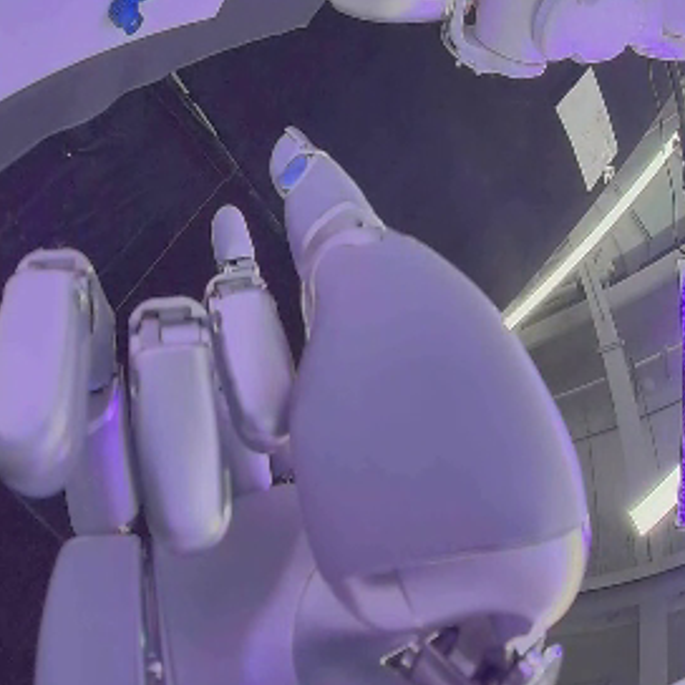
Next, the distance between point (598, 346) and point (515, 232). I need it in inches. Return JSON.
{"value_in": 81.2}
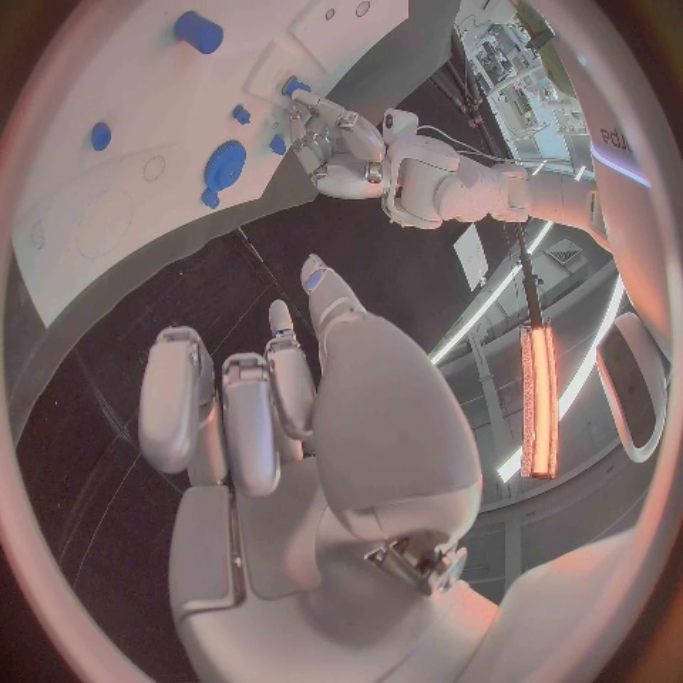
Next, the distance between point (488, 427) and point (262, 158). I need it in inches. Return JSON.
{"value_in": 127.6}
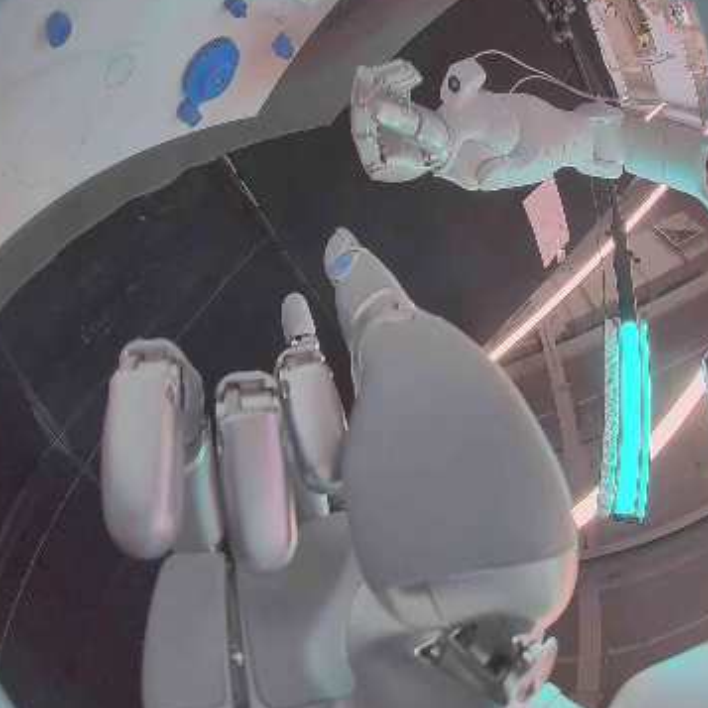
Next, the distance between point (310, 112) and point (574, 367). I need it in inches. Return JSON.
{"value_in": 128.7}
